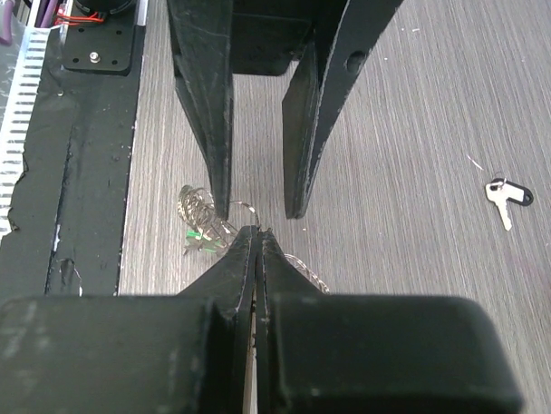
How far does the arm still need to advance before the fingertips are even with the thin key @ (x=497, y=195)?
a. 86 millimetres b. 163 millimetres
b.
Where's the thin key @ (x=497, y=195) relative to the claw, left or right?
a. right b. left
a.
